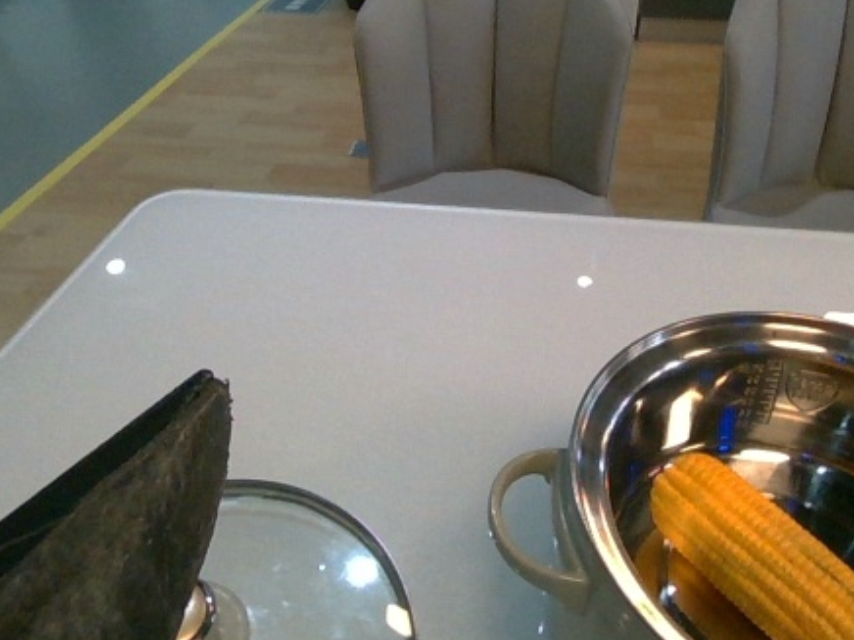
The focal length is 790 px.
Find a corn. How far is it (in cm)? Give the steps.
Pixel: (772, 568)
Edge pixels: (765, 630), (833, 555)
Apparent size = sqrt((833 - 765)^2 + (630 - 555)^2) = 101 px
Actual size ≈ 4.8 cm
Depth = focal length * actual size / apparent size = 790 * 4.8 / 101 = 37.5 cm
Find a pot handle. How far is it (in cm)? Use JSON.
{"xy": [567, 584], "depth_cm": 32.5}
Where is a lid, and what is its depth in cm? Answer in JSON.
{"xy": [314, 582], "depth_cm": 45.7}
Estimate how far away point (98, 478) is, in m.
0.076
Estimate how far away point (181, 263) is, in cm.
75.6
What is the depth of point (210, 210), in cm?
83.9
